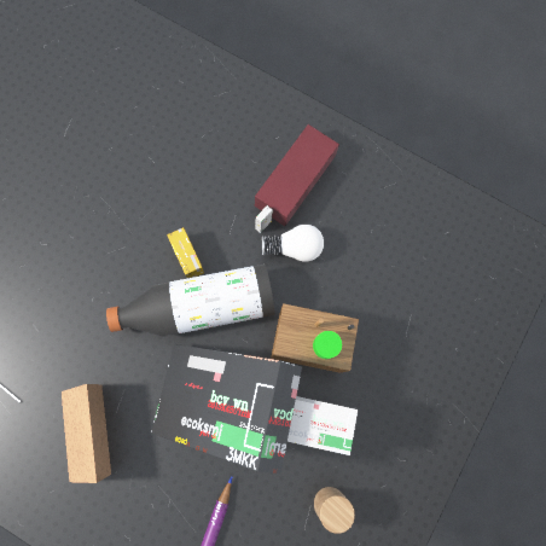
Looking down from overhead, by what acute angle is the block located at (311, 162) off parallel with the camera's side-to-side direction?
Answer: 56°
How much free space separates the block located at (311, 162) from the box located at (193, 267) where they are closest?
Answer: 99 mm
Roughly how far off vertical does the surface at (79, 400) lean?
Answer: 36°
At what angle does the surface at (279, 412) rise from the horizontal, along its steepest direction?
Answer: 44°
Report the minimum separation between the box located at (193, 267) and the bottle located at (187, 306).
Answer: 5 mm
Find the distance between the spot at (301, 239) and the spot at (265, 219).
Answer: 53 mm
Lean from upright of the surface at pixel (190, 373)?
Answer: 44°
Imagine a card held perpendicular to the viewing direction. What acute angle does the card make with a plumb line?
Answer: 78°
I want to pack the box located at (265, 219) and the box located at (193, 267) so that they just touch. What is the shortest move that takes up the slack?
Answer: 87 mm
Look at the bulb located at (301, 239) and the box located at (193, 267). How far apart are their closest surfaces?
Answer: 79 mm
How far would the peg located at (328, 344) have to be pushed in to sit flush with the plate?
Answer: 23 mm
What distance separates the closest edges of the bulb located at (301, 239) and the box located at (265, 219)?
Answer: 11 mm
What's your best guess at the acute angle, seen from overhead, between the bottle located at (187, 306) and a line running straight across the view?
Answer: 11°
